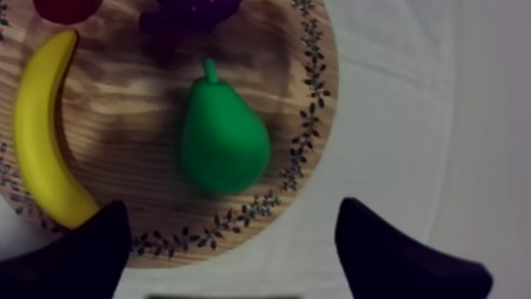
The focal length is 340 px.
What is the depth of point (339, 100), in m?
0.296
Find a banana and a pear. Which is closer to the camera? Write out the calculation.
Banana: at (44, 136), depth ≈ 18.8 cm
Pear: at (224, 145), depth ≈ 21.0 cm
Compare the depths: 18.8 < 21.0
Closer: banana
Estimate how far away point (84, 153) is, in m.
0.229
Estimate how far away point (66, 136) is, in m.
0.224
